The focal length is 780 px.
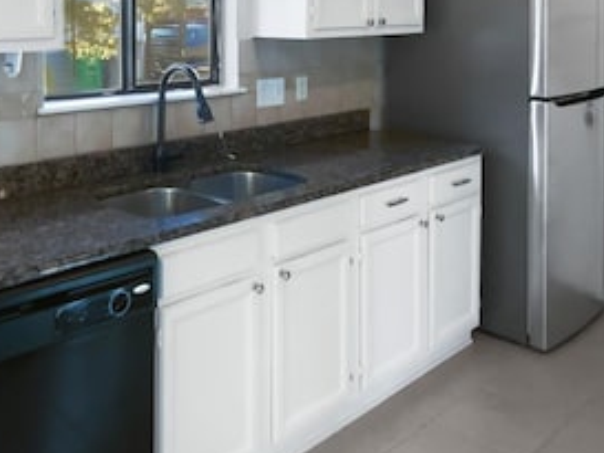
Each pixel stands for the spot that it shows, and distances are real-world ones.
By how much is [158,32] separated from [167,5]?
12 cm

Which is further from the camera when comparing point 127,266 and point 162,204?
point 162,204

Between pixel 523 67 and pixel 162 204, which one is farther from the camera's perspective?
pixel 523 67

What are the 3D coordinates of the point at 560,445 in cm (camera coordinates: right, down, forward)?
(87, 73, 287)

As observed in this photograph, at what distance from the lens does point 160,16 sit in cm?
288

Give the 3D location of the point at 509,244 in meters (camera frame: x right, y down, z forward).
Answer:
(0.89, 0.06, 3.56)

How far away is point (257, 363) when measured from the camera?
240 centimetres

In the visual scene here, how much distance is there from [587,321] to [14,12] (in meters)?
2.99

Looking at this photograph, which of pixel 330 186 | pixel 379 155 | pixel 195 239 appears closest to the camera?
pixel 195 239

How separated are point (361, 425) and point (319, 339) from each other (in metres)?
0.45

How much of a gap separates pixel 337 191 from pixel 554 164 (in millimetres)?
1295

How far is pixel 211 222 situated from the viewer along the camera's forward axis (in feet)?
6.98

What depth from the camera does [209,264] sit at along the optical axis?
2172 millimetres

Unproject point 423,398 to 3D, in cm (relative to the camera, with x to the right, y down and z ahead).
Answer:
(45, 65, 314)

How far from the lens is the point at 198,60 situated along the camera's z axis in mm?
3067

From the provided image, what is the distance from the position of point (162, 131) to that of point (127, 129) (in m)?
0.13

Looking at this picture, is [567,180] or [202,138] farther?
[567,180]

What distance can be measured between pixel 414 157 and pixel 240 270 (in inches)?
41.4

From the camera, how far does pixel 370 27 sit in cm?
319

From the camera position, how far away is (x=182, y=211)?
263 cm

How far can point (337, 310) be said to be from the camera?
8.92 ft

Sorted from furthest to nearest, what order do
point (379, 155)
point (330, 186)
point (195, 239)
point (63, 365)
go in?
point (379, 155), point (330, 186), point (195, 239), point (63, 365)

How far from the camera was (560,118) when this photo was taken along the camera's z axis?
345 centimetres
